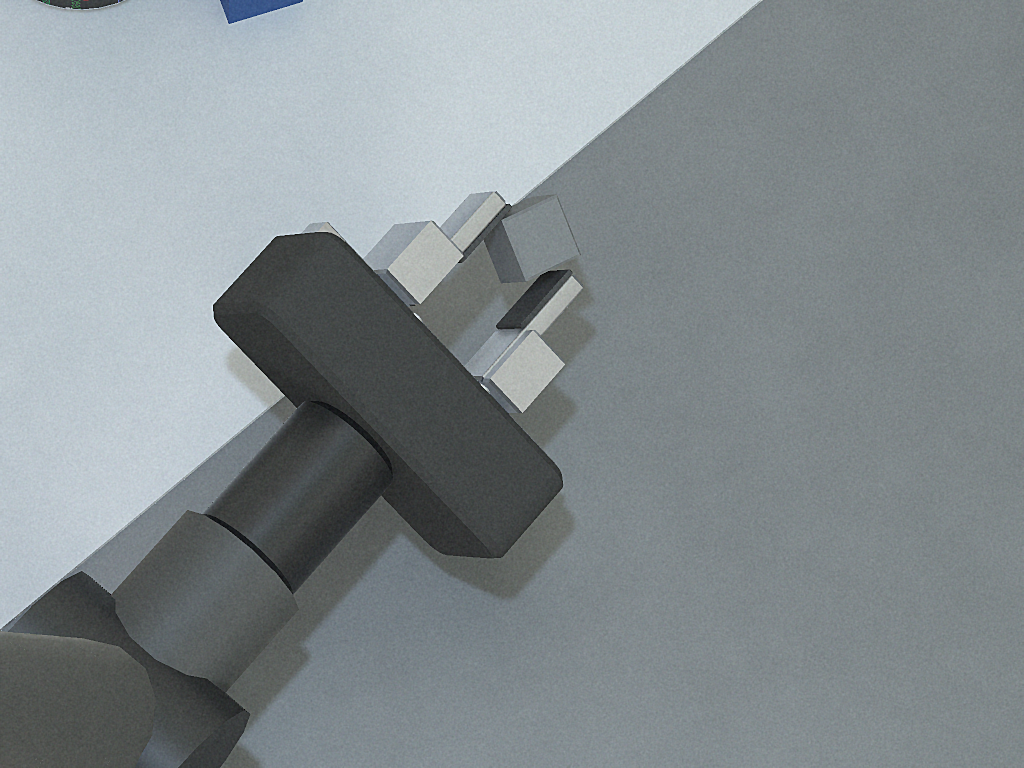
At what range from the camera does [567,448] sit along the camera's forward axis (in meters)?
1.573

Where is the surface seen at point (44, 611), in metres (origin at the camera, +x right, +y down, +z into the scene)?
(-0.151, 0.074, 1.425)

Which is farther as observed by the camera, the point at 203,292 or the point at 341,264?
the point at 203,292

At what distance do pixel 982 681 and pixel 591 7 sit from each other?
29.0 cm

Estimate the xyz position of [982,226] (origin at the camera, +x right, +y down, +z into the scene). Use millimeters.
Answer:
(172, -58, 1612)

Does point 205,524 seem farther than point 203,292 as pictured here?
No

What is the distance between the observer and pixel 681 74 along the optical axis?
162.5cm

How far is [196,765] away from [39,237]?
9.52 inches

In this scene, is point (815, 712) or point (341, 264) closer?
point (341, 264)

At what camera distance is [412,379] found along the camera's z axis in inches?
57.60

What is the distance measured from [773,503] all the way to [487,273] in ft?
0.438

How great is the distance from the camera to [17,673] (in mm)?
1274

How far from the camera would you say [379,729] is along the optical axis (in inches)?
60.41

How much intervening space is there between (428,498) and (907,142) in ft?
0.847

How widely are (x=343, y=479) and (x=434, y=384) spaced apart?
4.4 centimetres

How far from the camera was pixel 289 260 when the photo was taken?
57.38 inches

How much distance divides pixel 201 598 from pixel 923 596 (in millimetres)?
278

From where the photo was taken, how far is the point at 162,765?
1.410 meters

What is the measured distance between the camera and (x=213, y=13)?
1.617 metres

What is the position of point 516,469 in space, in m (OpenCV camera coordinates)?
(0.002, 0.029, 1.479)

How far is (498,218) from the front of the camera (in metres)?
1.496
